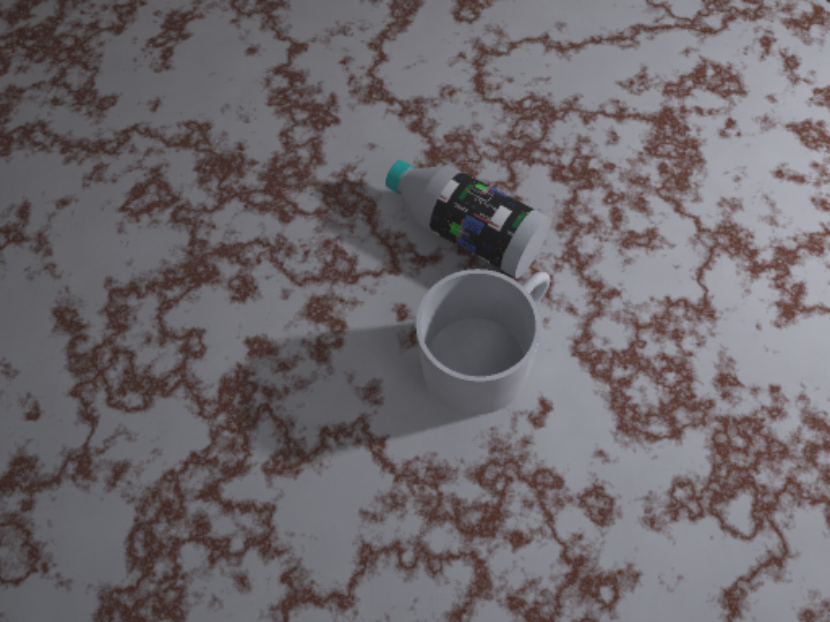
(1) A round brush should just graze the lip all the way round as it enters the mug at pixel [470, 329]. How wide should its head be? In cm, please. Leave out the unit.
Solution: 9.0
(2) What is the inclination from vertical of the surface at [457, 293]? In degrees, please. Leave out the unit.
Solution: 1
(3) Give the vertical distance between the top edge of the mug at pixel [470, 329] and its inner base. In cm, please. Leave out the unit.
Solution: 7.9
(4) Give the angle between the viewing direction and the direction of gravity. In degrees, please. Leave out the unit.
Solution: 27
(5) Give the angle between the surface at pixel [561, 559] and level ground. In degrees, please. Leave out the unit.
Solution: 0
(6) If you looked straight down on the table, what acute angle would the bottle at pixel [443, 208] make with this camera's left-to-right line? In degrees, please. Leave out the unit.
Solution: 35
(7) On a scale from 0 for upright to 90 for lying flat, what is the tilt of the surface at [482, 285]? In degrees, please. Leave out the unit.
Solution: 1
